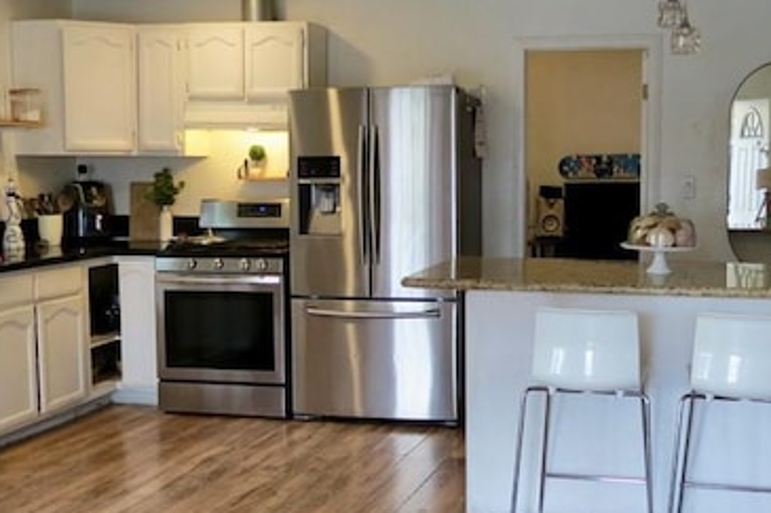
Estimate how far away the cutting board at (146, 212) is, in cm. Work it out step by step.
Edge pixels: (144, 181), (144, 243)
Actual size: about 37.2 cm
Apparent size = 243 - 181 = 62 px
Focal length: about 1030 px
Depth = focal length * actual size / apparent size = 1030 * 37.2 / 62 = 618.0 cm
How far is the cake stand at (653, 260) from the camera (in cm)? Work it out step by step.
Edge pixels: (621, 246), (693, 250)
Actual size: about 26.5 cm
Apparent size = sqrt((693 - 621)^2 + (250 - 246)^2) = 72 px
Depth = focal length * actual size / apparent size = 1030 * 26.5 / 72 = 379.1 cm
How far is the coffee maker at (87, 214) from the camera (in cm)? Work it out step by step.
Edge pixels: (85, 178), (85, 241)
Actual size: about 37.4 cm
Apparent size = 241 - 178 = 63 px
Depth = focal length * actual size / apparent size = 1030 * 37.4 / 63 = 611.5 cm
